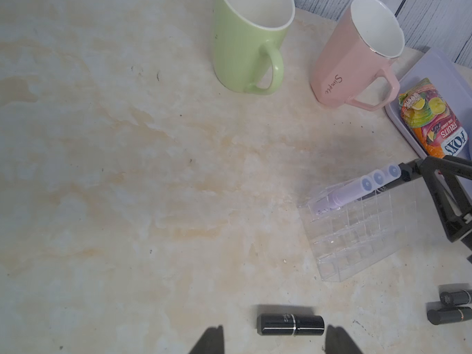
Vertical direction in the photo, the colourful candy bag at pixel (428, 115) to the pink ceramic mug: up.
To come in line with the gripper, the pink ceramic mug has to travel across the image to the left.
To bring the colourful candy bag at pixel (428, 115) to the horizontal middle of the image, push it to the left.
toward the colourful candy bag at pixel (428, 115), the camera-relative depth direction for the pink ceramic mug: farther
